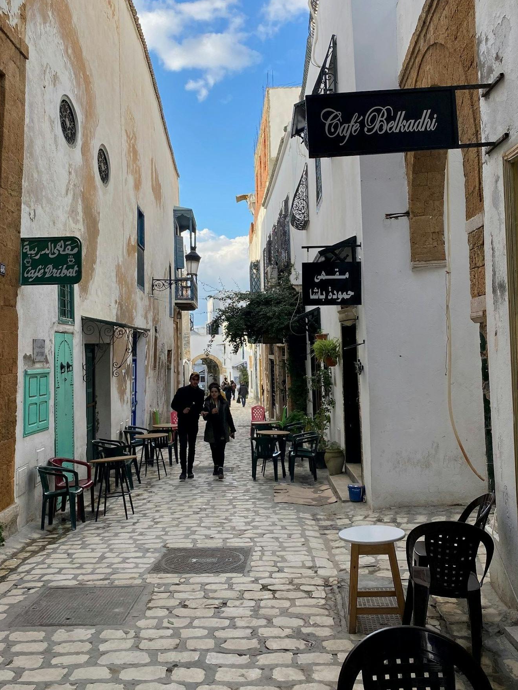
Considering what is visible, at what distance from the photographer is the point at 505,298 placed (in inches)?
163

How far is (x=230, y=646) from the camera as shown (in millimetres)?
4116

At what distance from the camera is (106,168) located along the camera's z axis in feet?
38.0

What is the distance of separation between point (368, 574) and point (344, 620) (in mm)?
999

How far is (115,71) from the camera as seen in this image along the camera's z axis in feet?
41.0

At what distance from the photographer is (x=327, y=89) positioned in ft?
31.7

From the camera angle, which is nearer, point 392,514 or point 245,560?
point 245,560

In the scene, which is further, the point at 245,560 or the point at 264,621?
the point at 245,560

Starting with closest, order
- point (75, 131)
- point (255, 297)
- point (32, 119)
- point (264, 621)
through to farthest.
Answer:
point (264, 621), point (32, 119), point (75, 131), point (255, 297)

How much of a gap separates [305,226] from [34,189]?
25.7ft

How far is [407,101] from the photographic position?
13.5 ft

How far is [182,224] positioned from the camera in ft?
85.0

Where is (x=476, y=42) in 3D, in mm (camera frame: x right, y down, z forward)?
(1609, -2244, 4606)

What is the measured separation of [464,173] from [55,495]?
18.4 ft

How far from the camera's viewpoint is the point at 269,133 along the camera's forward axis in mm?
24348

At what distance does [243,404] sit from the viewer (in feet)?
115

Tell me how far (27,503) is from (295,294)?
8906mm

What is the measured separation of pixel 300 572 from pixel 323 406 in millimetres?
6508

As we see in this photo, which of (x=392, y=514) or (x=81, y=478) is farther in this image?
(x=81, y=478)

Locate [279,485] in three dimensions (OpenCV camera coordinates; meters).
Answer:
(0.32, 2.28, 10.16)

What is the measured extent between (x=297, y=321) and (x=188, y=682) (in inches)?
432

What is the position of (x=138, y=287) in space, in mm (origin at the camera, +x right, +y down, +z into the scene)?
(-2857, -1358, 14786)

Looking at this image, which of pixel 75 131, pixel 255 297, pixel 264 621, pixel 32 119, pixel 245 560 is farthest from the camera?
pixel 255 297
